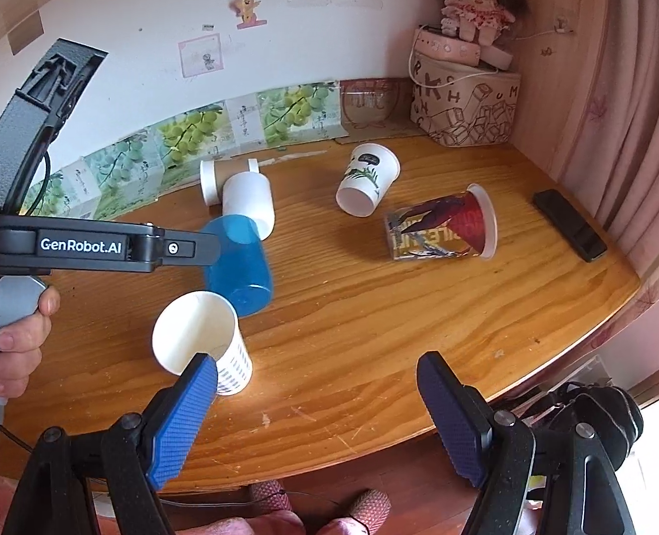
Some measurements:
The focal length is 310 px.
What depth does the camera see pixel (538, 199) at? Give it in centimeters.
41.4
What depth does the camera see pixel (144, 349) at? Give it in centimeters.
28.9
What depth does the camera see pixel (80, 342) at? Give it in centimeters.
29.2
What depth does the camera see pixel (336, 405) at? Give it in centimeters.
25.3
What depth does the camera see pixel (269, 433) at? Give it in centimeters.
23.8
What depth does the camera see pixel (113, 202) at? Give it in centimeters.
47.6
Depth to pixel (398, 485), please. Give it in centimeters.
74.9
